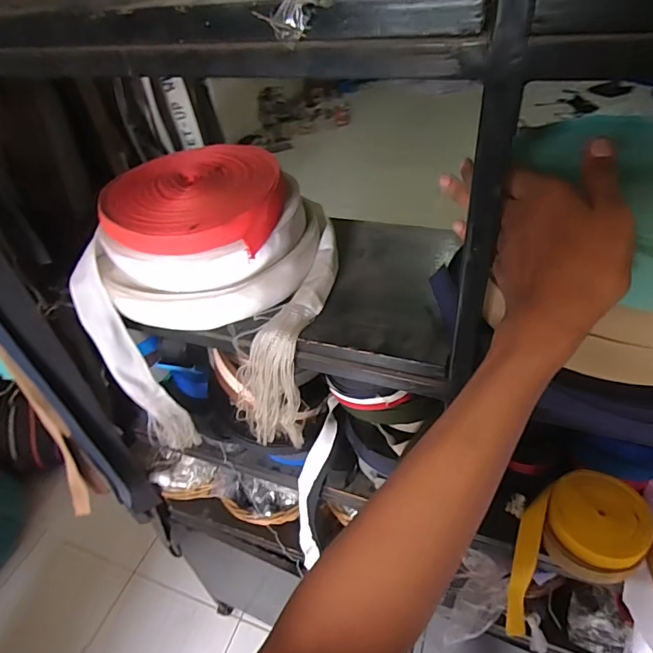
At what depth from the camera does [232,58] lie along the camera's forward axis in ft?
0.991

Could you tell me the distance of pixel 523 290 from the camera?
272 mm

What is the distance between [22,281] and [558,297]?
1.765 ft

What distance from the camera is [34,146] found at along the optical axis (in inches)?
23.29

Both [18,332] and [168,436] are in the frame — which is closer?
[18,332]

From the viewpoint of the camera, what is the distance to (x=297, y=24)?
0.265m

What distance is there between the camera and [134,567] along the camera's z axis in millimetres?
1472

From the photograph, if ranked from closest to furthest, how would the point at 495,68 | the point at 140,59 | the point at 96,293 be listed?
the point at 495,68 < the point at 140,59 < the point at 96,293

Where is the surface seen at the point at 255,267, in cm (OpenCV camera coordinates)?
(-6.8, -5.7, 45.3)

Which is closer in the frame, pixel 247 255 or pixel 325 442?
pixel 247 255

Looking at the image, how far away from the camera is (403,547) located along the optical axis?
0.248 m

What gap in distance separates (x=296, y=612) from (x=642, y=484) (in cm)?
51.8

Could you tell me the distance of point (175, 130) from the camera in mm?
659

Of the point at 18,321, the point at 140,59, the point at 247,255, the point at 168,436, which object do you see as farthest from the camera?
the point at 168,436

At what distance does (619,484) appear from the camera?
52.9 centimetres

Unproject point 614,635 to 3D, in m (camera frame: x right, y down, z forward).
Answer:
(0.396, 0.425, 0.630)

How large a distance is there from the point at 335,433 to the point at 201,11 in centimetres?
46.9

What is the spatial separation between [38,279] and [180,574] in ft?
3.991

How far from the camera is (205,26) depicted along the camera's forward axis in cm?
28.9

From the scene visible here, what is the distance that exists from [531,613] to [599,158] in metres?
0.685

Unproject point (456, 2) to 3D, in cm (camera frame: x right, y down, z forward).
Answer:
(6.5, -16.2, 23.7)

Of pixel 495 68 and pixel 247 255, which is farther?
pixel 247 255

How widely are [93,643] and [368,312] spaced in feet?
4.662
